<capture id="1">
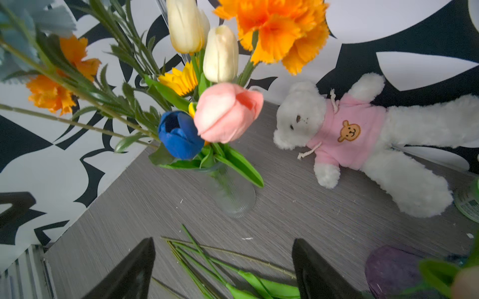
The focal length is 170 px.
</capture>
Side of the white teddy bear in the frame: right.
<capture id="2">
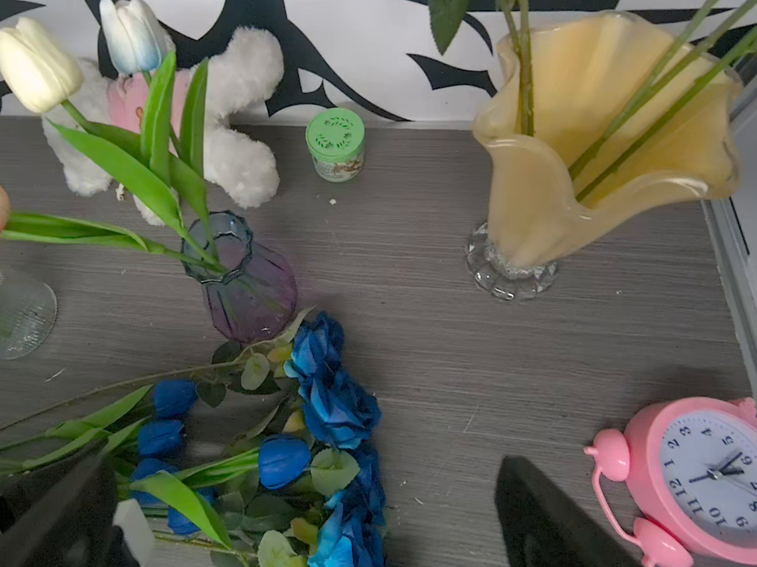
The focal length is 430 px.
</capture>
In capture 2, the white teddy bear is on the left.
